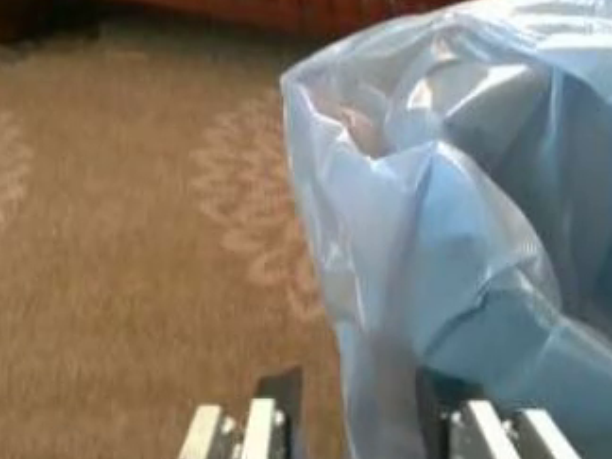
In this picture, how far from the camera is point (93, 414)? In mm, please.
Estimated at 471 millimetres.

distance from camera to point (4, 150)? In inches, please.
26.8 inches.

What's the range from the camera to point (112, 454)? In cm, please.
That's 45.3 centimetres.

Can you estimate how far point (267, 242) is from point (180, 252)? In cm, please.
Roughly 9.0 centimetres.

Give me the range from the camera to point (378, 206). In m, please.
Approximately 0.207 metres.

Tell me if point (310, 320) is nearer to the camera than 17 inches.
no

